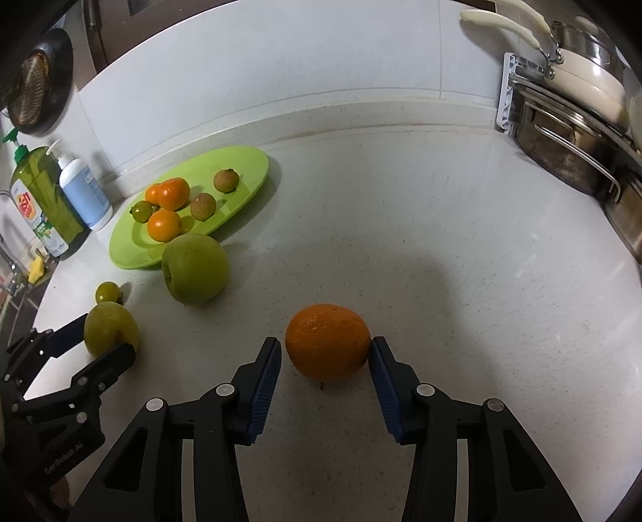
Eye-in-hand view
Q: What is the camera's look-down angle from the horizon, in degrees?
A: 49°
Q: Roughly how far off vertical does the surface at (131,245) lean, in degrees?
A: 70°
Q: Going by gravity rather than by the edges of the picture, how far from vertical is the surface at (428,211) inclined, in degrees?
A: 90°
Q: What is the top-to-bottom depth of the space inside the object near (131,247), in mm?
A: 16 millimeters
